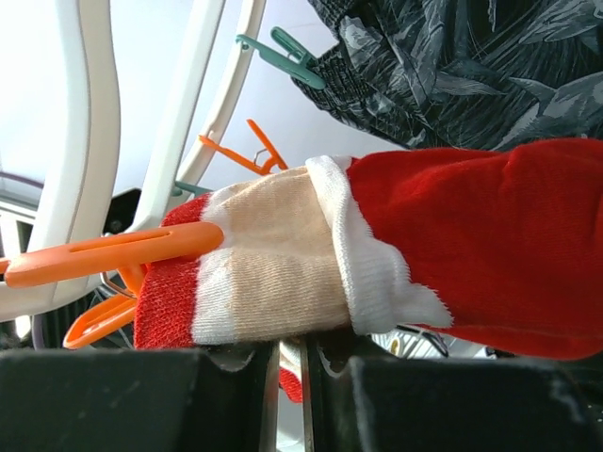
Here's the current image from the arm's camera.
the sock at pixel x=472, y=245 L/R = Right
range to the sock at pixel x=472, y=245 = 107 millimeters
